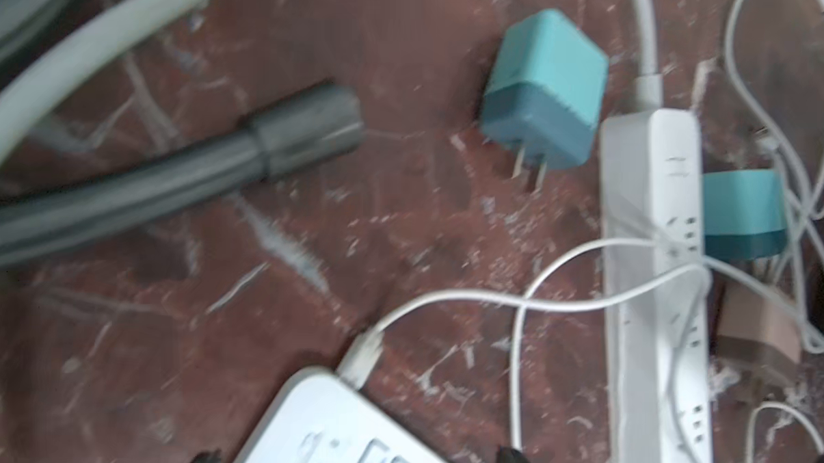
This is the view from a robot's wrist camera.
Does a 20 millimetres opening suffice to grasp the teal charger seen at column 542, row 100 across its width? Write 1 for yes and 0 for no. 0
